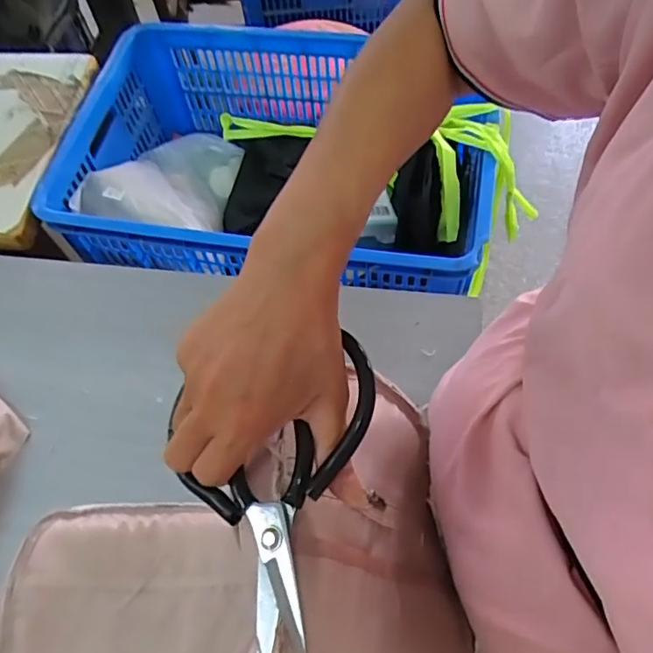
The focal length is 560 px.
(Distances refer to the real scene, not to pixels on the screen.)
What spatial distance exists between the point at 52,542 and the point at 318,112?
0.775 m

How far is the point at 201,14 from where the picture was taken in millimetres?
1726

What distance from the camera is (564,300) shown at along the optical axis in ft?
0.854

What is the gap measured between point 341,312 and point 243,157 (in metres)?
0.442

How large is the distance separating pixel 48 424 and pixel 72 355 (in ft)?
0.256

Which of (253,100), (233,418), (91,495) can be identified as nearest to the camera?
(233,418)

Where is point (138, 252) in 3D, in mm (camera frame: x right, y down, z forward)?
(-259, -102, 778)

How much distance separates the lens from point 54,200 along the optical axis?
0.753 meters

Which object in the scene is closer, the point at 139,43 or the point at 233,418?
the point at 233,418

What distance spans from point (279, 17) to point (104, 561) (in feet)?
3.949

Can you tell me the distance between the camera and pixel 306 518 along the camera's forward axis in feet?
1.006

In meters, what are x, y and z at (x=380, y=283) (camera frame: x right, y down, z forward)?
(0.069, -0.056, 0.725)

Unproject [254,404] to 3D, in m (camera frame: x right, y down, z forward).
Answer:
(-0.037, 0.040, 0.287)

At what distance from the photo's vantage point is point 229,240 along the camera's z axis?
2.263 feet

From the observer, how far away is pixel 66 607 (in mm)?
481

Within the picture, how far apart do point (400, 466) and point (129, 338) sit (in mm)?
348

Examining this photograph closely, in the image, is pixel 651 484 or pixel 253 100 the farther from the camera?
pixel 253 100

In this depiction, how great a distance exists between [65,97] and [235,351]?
72.1 cm

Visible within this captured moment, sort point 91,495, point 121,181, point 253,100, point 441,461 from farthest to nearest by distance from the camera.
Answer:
point 253,100, point 121,181, point 91,495, point 441,461

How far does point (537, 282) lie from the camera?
4.939ft

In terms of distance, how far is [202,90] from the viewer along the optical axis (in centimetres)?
97.3

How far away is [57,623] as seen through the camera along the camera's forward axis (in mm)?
474

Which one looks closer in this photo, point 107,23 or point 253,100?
point 253,100
